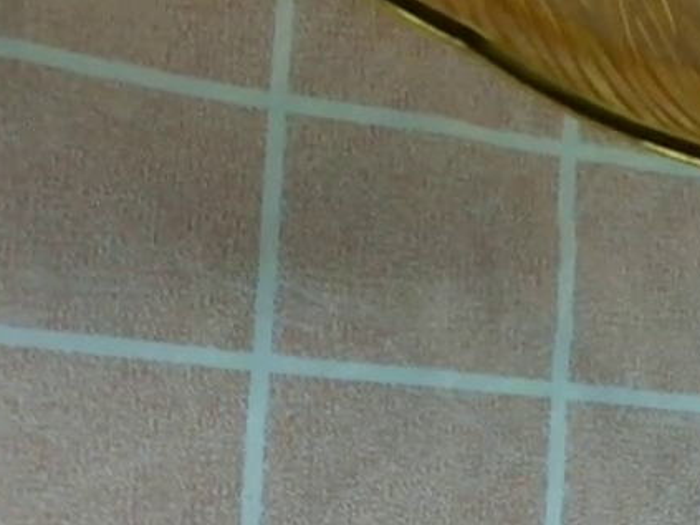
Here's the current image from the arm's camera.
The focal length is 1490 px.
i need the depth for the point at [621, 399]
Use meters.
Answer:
0.243 meters
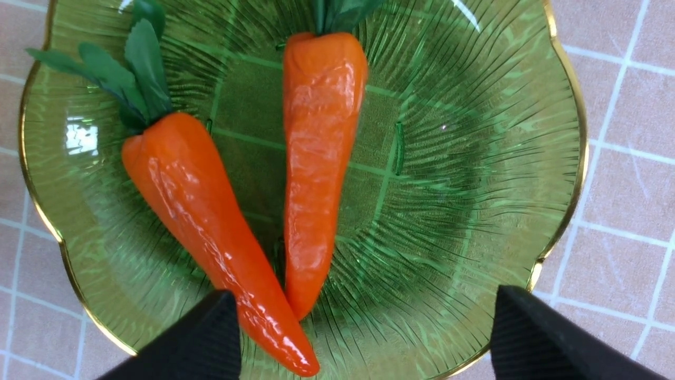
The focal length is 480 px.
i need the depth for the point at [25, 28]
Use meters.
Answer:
0.254 meters
